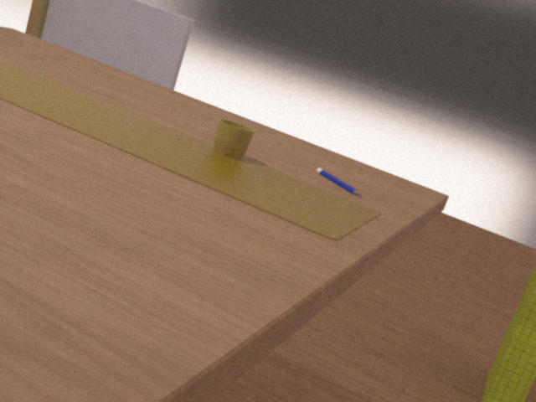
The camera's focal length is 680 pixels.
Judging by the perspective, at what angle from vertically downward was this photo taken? 77 deg.
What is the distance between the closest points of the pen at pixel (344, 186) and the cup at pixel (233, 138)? 0.126m.
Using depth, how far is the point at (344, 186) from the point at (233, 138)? 0.166m.
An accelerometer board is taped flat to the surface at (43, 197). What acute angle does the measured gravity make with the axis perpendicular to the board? 0 deg.
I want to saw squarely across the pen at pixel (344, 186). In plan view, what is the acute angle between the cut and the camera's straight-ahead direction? 60 deg.
